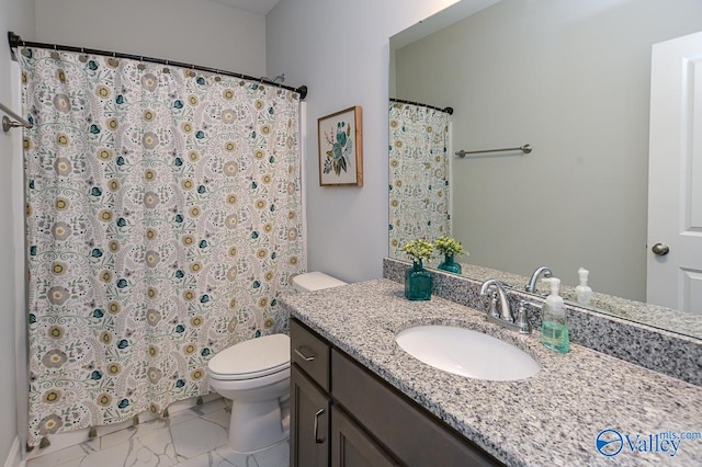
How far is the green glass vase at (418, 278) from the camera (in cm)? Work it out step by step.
Edges: (418, 259), (418, 301)
Actual size ≈ 15.9 cm
Size in pixels = 301 - 259 = 42 px
Focal length ≈ 360 px
Distance from the camera = focal length * actual size / size in pixels = 360 * 15.9 / 42 = 136.3 cm
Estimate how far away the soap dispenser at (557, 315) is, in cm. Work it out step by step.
Edges: (549, 277), (556, 352)
Actual size ≈ 20.1 cm
Size in pixels = sqrt((556 - 549)^2 + (352 - 277)^2) = 75 px
Distance from the camera = focal length * actual size / size in pixels = 360 * 20.1 / 75 = 96.5 cm
